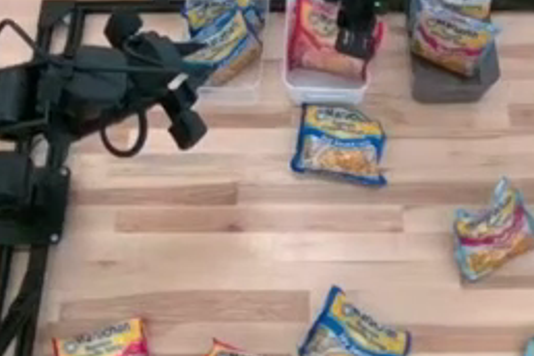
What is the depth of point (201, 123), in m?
0.773
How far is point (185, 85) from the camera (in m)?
0.789
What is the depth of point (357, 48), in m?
0.925
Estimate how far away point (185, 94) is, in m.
0.788
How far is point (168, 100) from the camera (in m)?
0.792
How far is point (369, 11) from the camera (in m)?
0.935
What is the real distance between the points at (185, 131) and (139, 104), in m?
0.060
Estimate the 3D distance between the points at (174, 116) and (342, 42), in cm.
27.2
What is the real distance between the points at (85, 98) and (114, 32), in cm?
16.1
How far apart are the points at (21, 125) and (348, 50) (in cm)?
43.8
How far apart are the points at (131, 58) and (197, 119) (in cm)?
10.3
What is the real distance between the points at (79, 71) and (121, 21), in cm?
14.1
